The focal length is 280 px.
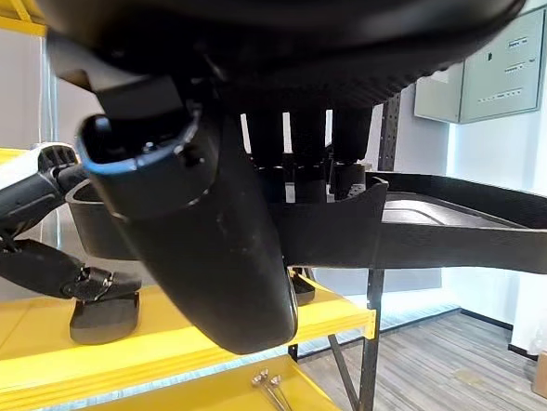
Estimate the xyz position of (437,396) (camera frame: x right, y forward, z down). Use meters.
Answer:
(0.793, 1.304, 0.922)

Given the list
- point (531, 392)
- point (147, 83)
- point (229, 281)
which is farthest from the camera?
point (531, 392)

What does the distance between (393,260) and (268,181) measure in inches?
2.37

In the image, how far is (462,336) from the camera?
70.47 inches

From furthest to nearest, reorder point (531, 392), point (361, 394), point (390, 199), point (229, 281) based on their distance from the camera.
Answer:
point (531, 392)
point (361, 394)
point (390, 199)
point (229, 281)

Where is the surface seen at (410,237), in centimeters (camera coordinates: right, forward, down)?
(4.8, 9.7, 1.1)

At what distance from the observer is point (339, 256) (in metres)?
0.096

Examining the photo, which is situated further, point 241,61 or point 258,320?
point 258,320

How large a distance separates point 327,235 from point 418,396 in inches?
65.49

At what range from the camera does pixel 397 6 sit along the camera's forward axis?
0.136ft

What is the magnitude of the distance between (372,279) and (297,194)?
2.358 ft

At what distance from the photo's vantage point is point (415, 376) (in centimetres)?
145.1

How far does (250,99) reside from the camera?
6.4 centimetres

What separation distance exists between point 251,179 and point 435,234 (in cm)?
7.1

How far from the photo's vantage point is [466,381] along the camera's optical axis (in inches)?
54.81

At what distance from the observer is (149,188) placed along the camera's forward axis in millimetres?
55

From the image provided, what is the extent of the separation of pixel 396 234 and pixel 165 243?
0.074 meters

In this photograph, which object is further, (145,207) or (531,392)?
(531,392)

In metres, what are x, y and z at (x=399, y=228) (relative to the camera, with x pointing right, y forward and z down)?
(0.044, 0.096, 0.008)

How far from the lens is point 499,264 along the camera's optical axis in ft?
0.345

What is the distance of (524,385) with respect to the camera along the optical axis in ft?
4.357

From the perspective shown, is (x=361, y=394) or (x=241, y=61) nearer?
(x=241, y=61)

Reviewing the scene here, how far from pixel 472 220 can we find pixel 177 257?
0.569ft
